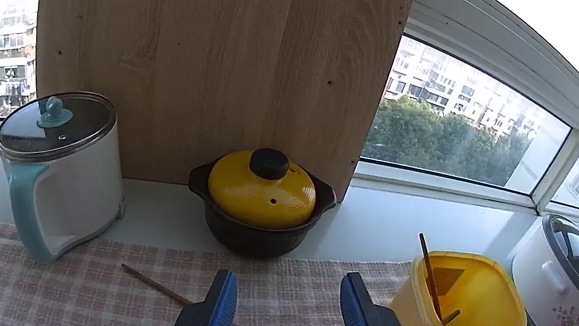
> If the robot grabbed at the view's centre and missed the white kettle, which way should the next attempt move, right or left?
Left.
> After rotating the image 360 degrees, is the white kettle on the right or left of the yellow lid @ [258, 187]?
Left.
